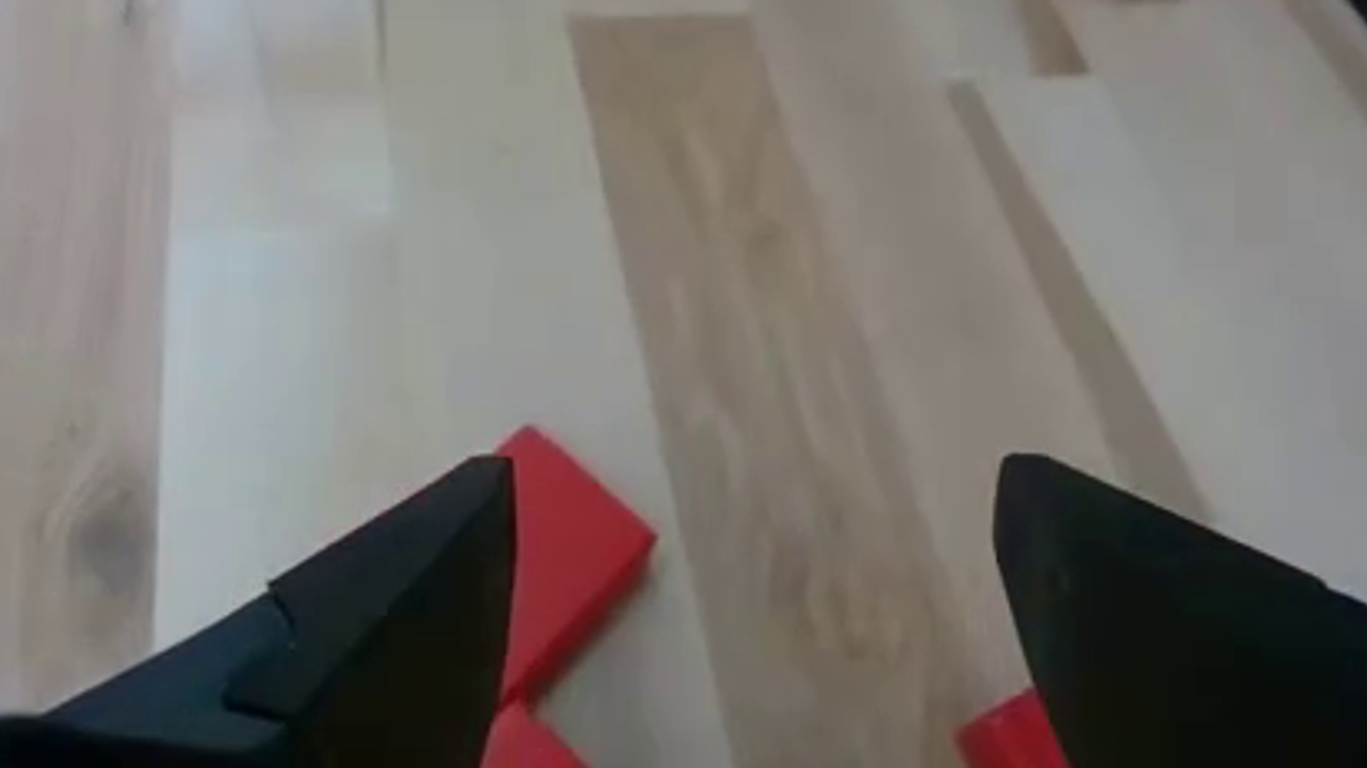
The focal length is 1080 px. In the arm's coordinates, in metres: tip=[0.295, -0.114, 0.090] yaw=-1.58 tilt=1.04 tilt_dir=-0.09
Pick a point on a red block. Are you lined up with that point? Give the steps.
Red block: at (561, 551)
Going straight down, the gripper lands at: (661, 750)
Gap right in the image ≈ -0.018 m
Gap up in the image ≈ 0.024 m
Image right, in the arm's axes = (cos(yaw), sin(yaw)) = (cos(-1.58), sin(-1.58)) = (-0.009, -1.000)
Image up, in the arm's axes = (-sin(yaw), cos(yaw)) = (1.000, -0.009)
Move = gap right · image right + gap up · image up = -0.018 · (-0.009, -1.000) + 0.024 · (1.000, -0.009) = (0.024, 0.018) m
New position = tip + move = (0.295, -0.114) + (0.024, 0.018) = (0.319, -0.096) m
Length of the move = √(0.024² + 0.018²) = 0.030 m
Lined up (within 0.02 m)? 0.030 ≥ 0.02, so no
